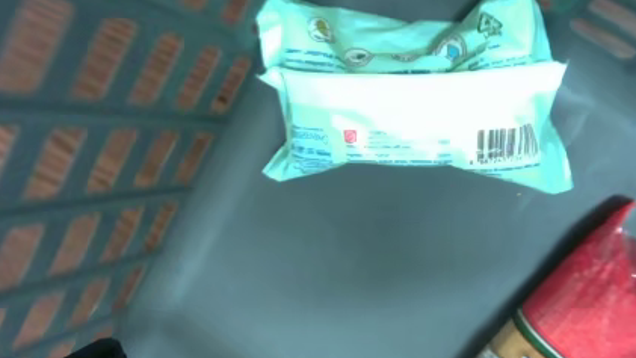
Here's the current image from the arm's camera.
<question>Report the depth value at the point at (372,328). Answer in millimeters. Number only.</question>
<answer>235</answer>
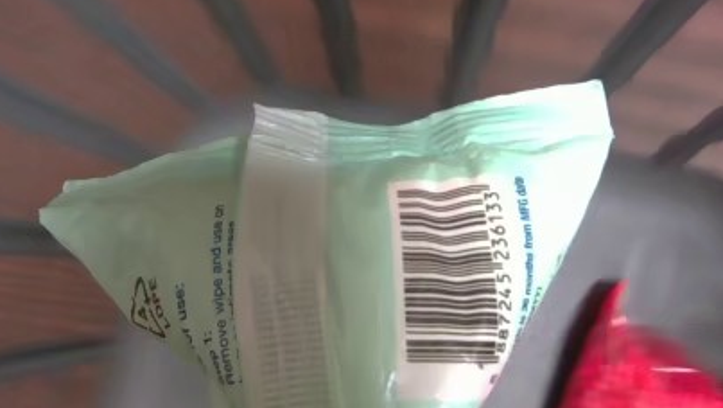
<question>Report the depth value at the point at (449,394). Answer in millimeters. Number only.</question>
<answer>64</answer>
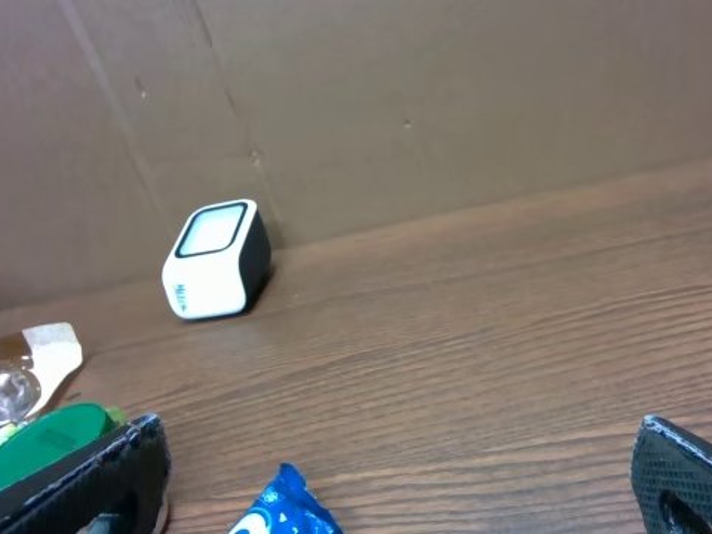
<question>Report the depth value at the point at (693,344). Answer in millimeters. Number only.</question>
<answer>309</answer>
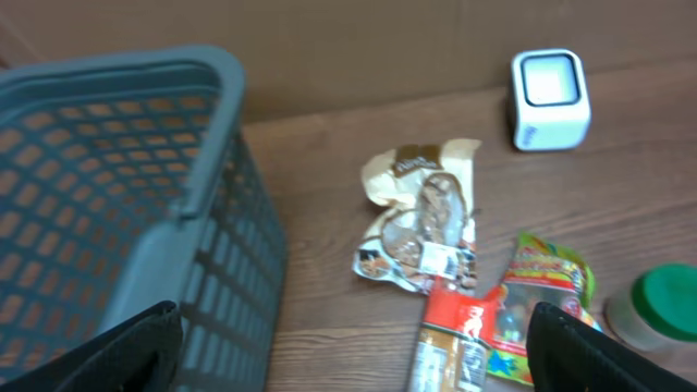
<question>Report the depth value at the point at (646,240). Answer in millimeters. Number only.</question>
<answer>427</answer>
